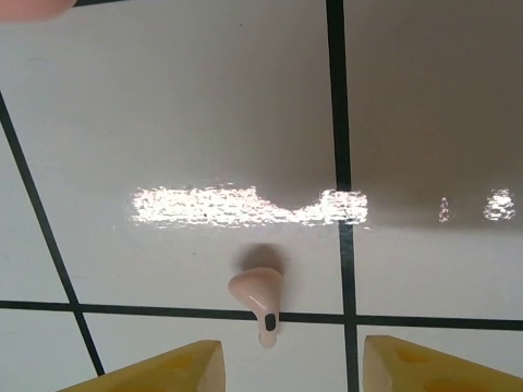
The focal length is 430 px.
In the camera image, which side of the tile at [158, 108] is the gripper on: left or right? Answer: right
Left or right: which lateral move takes the gripper away from the earbud? Answer: right
Vertical direction only, in the image: which way is the tile from the earbud, up or down? Answer: up
